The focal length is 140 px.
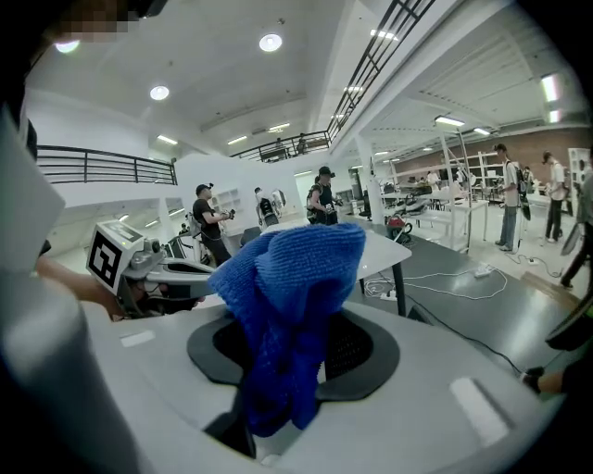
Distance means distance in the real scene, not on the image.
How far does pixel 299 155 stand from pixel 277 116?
6.842 feet

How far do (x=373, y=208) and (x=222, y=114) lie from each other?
6.526 meters

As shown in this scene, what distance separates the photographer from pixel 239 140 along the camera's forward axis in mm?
5275

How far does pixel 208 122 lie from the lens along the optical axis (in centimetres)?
441.4

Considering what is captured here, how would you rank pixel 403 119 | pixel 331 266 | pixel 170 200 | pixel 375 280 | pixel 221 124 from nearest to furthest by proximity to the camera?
pixel 331 266, pixel 375 280, pixel 403 119, pixel 170 200, pixel 221 124

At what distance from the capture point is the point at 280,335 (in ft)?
0.256

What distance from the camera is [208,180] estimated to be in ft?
13.017

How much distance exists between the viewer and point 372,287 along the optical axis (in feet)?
4.446

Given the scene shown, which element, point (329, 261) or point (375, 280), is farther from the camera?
point (375, 280)

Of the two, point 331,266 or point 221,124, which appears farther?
point 221,124

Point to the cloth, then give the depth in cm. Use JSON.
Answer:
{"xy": [291, 297], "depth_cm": 6.9}

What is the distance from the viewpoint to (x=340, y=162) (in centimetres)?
537.2

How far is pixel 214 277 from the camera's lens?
3.03 inches

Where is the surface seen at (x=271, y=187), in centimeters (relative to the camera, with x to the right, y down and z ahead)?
(-69.0, -133.9, 400.1)

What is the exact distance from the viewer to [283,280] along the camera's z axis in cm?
6.8

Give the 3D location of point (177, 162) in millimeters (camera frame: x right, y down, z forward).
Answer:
(-4330, -2586, 3926)

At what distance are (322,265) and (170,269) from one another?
24.0 cm

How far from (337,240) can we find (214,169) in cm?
510.1
